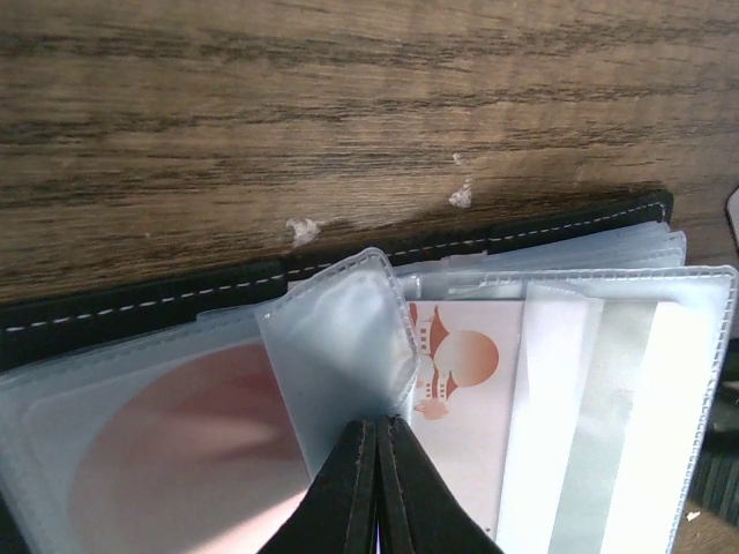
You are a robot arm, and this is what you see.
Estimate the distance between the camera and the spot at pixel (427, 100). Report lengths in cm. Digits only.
8.2
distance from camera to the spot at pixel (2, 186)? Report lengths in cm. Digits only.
6.2
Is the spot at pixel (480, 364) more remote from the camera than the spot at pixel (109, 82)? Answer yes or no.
yes
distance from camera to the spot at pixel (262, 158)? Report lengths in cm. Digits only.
7.4
